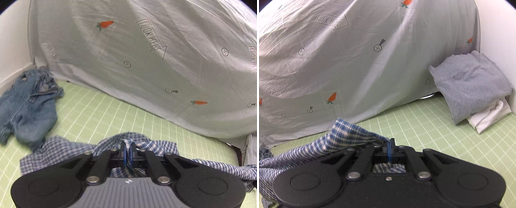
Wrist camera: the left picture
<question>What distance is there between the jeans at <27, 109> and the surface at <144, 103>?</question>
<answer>46.4 centimeters</answer>
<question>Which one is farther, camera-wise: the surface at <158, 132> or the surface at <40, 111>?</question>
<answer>the surface at <158, 132></answer>
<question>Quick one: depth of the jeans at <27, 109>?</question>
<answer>28.5 centimeters</answer>
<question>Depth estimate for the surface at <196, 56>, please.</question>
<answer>29.9 centimeters</answer>
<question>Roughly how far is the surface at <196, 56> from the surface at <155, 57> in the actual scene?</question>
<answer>13.9 centimeters</answer>
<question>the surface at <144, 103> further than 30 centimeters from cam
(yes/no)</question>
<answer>yes</answer>
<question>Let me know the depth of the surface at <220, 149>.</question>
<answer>50.1 centimeters</answer>
